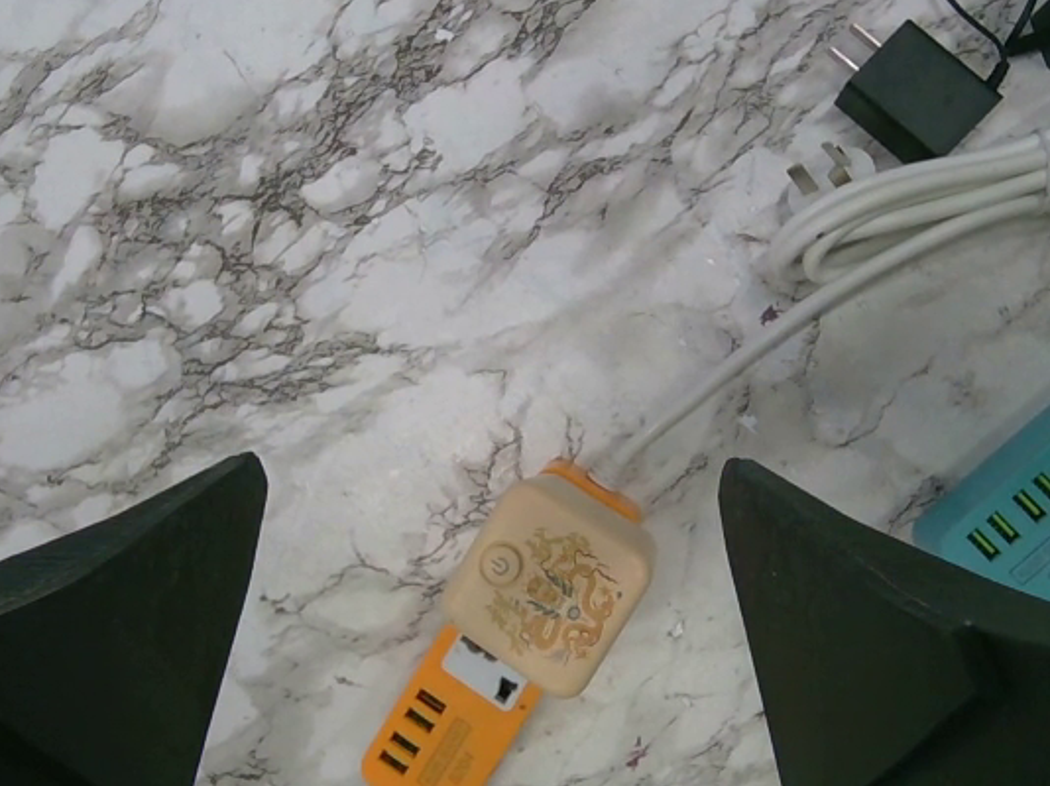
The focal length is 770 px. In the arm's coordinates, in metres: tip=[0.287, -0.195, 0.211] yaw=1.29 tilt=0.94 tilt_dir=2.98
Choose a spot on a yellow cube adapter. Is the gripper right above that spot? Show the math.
Yellow cube adapter: at (547, 586)
Going straight down, the gripper lands at: (581, 443)
Offset right in the image ≈ -0.004 m
Offset up in the image ≈ -0.045 m
Image right, in the arm's axes = (cos(yaw), sin(yaw)) = (cos(1.29), sin(1.29)) = (0.277, 0.961)
Image up, in the arm's axes = (-sin(yaw), cos(yaw)) = (-0.961, 0.277)
Move = offset right × image right + offset up × image up = -0.004 × (0.277, 0.961) + (-0.045) × (-0.961, 0.277) = (0.042, -0.016) m
New position = tip + move = (0.287, -0.195) + (0.042, -0.016) = (0.329, -0.211) m
Distance to move = √(0.042² + (-0.016)²) = 0.045 m
Lined up (within 0.02 m)? 0.045 ≥ 0.02, so no
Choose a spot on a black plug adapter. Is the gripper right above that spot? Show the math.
Black plug adapter: at (919, 101)
Going straight down, the gripper lands at: (581, 443)
Offset right in the image ≈ 0.135 m
Offset up in the image ≈ 0.134 m
Image right, in the arm's axes = (cos(yaw), sin(yaw)) = (cos(1.29), sin(1.29)) = (0.277, 0.961)
Image up, in the arm's axes = (-sin(yaw), cos(yaw)) = (-0.961, 0.277)
Move = offset right × image right + offset up × image up = 0.135 × (0.277, 0.961) + 0.134 × (-0.961, 0.277) = (-0.091, 0.167) m
New position = tip + move = (0.287, -0.195) + (-0.091, 0.167) = (0.196, -0.028) m
Distance to move = √((-0.091)² + 0.167²) = 0.190 m
Lined up (within 0.02 m)? 0.190 ≥ 0.02, so no
